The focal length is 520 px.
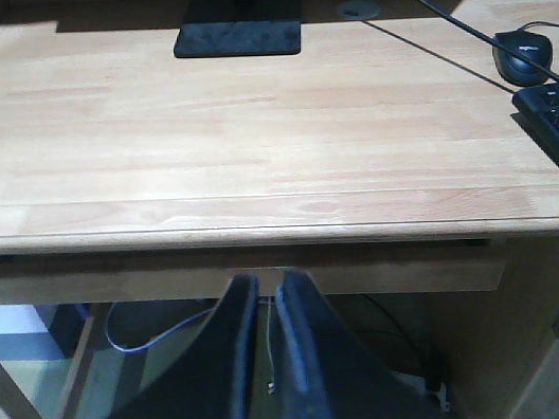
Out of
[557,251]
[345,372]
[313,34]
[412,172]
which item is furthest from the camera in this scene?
[313,34]

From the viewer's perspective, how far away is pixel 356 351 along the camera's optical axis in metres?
0.083

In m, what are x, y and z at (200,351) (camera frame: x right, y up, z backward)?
(-0.013, -0.023, -0.086)

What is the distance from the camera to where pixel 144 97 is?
2.069 feet

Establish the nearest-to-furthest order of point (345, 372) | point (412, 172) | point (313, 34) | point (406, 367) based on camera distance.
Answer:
point (345, 372), point (412, 172), point (313, 34), point (406, 367)

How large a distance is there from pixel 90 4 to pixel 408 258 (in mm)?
653

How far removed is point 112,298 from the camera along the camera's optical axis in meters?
0.545

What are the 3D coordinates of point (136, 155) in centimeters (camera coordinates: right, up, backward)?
(-15.2, 5.8, -55.2)

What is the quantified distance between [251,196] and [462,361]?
0.679m

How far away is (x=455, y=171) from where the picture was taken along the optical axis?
0.512 meters

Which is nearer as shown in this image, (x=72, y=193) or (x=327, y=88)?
(x=72, y=193)

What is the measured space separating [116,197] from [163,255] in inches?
2.85

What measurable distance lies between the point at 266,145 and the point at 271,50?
199mm

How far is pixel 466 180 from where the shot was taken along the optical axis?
0.503m

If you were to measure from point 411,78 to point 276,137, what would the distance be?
0.194 meters

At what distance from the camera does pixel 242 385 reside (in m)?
0.083

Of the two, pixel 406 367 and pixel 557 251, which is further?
pixel 406 367

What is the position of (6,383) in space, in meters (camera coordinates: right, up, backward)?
(-0.397, -0.253, -0.780)

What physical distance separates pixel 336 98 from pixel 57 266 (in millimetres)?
353

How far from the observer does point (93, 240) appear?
18.67 inches

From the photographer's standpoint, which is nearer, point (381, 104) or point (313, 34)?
point (381, 104)

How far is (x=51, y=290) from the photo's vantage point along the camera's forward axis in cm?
53.7

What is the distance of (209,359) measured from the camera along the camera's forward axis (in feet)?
0.280
